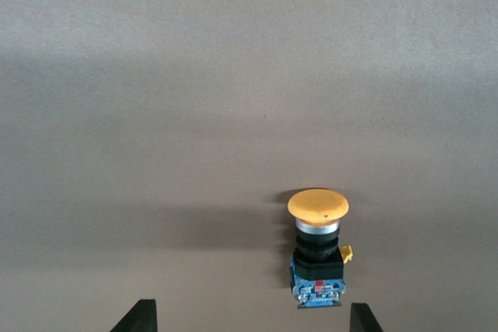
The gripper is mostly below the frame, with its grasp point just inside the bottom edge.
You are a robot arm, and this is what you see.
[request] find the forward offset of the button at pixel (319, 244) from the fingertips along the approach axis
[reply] 51 millimetres
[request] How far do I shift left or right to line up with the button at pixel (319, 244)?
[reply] Right by 39 millimetres
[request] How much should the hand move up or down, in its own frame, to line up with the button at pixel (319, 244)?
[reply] Up by 27 millimetres
